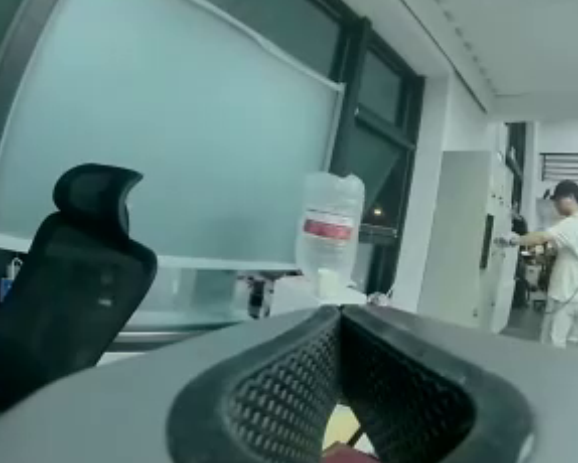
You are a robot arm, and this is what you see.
[request] Between the spot at (496, 51) and the spot at (188, 164), what's closest to the camera?
[reply] Weighing the spot at (496, 51) against the spot at (188, 164) for camera distance, the nearer is the spot at (188, 164).
[request] Between the spot at (397, 220) and the spot at (244, 153), what's closest to the camera?
[reply] Weighing the spot at (397, 220) against the spot at (244, 153) for camera distance, the nearer is the spot at (244, 153).
[request] Between the spot at (401, 153) and the spot at (266, 101), what's closest to the camera?
[reply] Weighing the spot at (401, 153) against the spot at (266, 101) for camera distance, the nearer is the spot at (266, 101).
